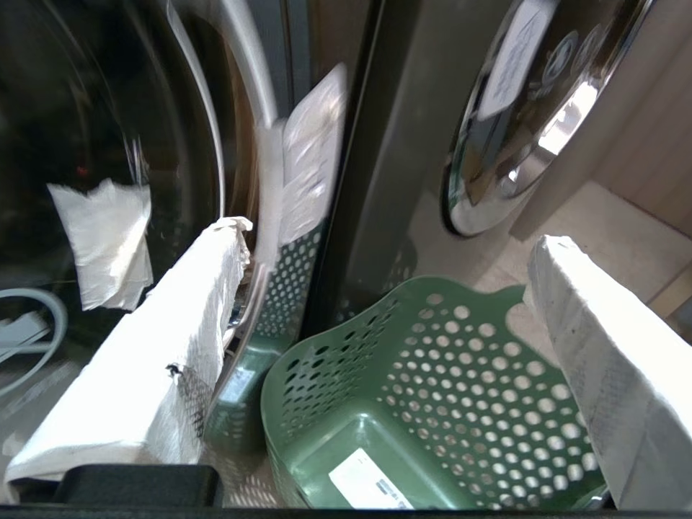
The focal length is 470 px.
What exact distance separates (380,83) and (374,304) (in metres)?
0.293

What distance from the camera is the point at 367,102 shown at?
1.160 feet

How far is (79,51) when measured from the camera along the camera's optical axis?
210 millimetres

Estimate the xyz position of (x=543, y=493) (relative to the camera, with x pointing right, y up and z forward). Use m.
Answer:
(0.239, -0.285, 0.567)

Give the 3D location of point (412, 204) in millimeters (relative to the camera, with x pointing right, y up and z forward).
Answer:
(68, 57, 488)

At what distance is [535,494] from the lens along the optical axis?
0.577m

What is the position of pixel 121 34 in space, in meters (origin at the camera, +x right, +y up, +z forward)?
(-0.103, 0.104, 0.217)

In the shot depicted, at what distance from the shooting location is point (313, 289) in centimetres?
48.9

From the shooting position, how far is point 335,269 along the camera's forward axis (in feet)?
1.562

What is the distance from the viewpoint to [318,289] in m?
0.494

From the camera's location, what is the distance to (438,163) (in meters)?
0.468

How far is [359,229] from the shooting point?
1.473 ft

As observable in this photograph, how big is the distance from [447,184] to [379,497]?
0.463 m

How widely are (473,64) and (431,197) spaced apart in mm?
145

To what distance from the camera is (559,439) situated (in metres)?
0.544
